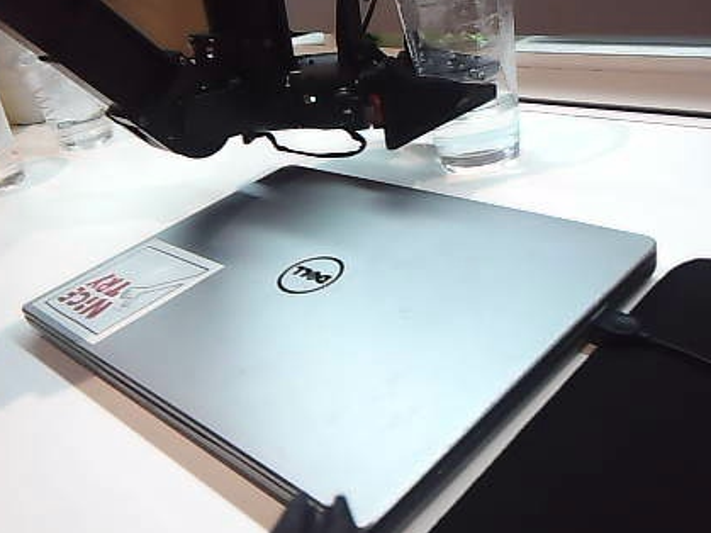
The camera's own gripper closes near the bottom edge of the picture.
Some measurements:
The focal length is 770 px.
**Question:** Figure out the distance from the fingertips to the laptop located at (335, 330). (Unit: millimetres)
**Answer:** Estimated at 306 mm.

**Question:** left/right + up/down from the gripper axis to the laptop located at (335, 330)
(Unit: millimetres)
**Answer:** It's 27 mm left and 173 mm down in the gripper's frame.

